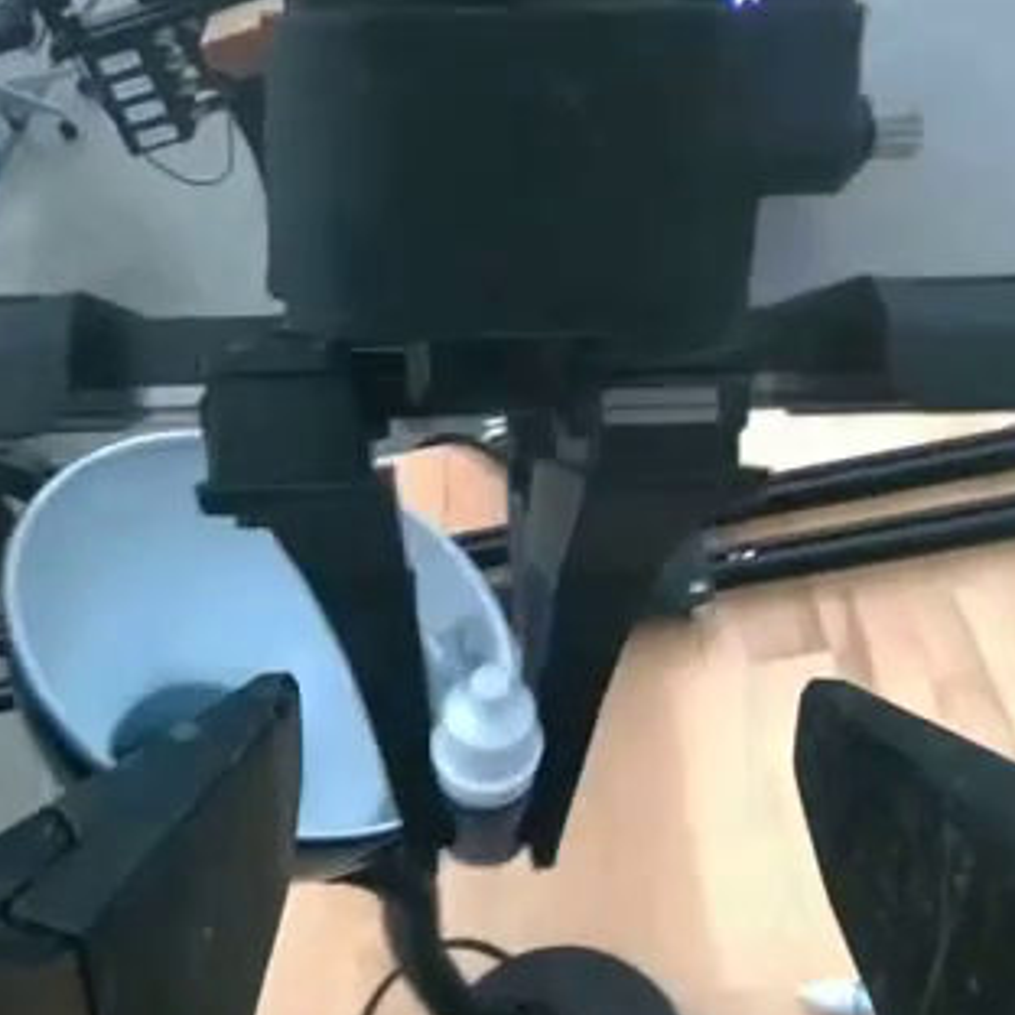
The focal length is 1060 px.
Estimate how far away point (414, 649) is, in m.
0.174
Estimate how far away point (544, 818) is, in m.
0.186
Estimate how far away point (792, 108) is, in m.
0.109
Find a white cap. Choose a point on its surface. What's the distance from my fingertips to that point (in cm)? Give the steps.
Where the fingertips would meet: pixel (550, 755), depth: about 10.9 cm
White cap: pixel (489, 733), depth: about 16.7 cm
Forward = object depth - fingertip depth = 16.7 - 10.9 = 5.8 cm
Right of the fingertips: about -0.4 cm
Down from the fingertips: about 0.7 cm
Straight-line distance = sqrt(forward^2 + right^2 + down^2) = sqrt(5.8^2 + (-0.4)^2 + 0.7^2) = 5.9 cm
